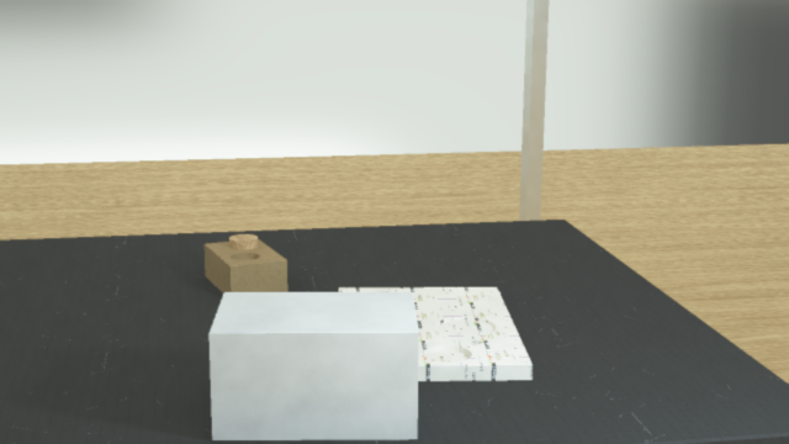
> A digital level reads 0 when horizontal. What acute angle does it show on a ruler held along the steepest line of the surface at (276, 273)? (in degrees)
90
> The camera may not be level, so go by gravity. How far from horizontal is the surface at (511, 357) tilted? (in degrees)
0
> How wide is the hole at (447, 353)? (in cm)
4.0
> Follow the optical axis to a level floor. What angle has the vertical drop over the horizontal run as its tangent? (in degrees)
14
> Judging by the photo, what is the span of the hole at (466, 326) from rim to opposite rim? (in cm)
5.3
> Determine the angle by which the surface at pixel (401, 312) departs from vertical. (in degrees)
90
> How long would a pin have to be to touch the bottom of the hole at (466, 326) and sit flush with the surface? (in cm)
0.3
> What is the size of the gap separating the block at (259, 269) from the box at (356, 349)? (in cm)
23.3
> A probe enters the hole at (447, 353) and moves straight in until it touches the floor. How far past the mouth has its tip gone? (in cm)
0.5
